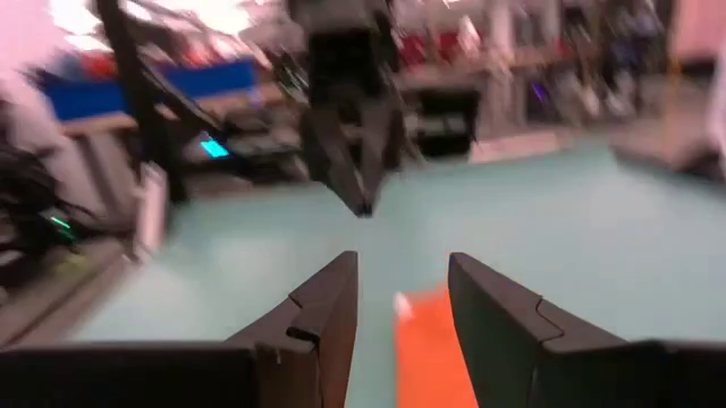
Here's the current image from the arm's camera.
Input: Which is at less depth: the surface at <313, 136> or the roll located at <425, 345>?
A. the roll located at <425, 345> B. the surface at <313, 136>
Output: B.
